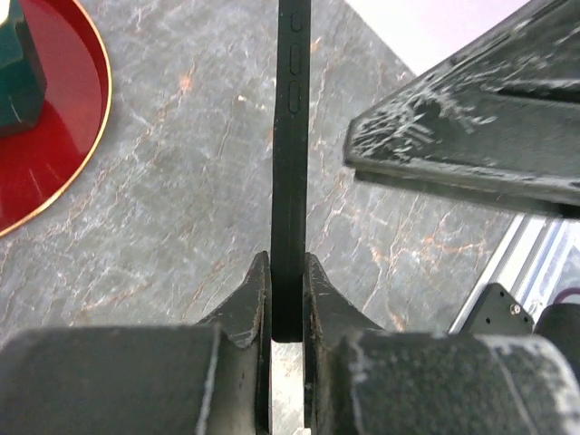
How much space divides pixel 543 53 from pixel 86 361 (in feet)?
0.346

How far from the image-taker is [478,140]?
8.5cm

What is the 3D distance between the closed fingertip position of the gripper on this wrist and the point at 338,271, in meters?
0.202

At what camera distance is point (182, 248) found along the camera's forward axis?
301mm

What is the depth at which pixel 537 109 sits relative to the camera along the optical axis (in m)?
0.082

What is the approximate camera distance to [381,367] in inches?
1.30

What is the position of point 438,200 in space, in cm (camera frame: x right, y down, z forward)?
(16.9, -2.2, 41.8)

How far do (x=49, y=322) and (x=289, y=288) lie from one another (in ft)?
0.724

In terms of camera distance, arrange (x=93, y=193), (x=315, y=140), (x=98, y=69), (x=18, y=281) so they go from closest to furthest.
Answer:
(x=18, y=281) → (x=93, y=193) → (x=98, y=69) → (x=315, y=140)

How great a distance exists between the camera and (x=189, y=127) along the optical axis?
337 mm

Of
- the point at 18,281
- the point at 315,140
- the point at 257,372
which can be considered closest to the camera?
the point at 257,372

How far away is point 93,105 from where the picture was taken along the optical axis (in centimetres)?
30.7

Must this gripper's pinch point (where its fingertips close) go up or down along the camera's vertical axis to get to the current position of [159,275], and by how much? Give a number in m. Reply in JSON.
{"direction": "down", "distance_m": 0.027}

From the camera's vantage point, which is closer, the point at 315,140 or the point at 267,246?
the point at 267,246

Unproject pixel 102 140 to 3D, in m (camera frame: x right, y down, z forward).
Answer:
(-0.167, -0.069, 0.305)

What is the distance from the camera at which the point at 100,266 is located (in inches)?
10.80

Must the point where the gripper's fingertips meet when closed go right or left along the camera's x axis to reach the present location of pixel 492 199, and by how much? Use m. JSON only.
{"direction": "right", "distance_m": 0.075}

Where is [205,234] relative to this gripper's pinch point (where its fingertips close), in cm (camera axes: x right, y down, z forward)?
(-7.7, -0.5, 16.2)

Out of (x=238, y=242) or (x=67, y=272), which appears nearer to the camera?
(x=67, y=272)

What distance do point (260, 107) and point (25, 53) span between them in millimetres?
202

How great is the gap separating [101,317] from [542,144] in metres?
0.288

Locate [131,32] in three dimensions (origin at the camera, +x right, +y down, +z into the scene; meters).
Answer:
(-0.162, -0.185, 0.348)

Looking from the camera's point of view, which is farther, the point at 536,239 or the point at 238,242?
the point at 536,239

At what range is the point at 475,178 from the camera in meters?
0.084

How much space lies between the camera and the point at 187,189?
31.8 centimetres

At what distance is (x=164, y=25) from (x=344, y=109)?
0.212 meters

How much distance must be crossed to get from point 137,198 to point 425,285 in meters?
0.295
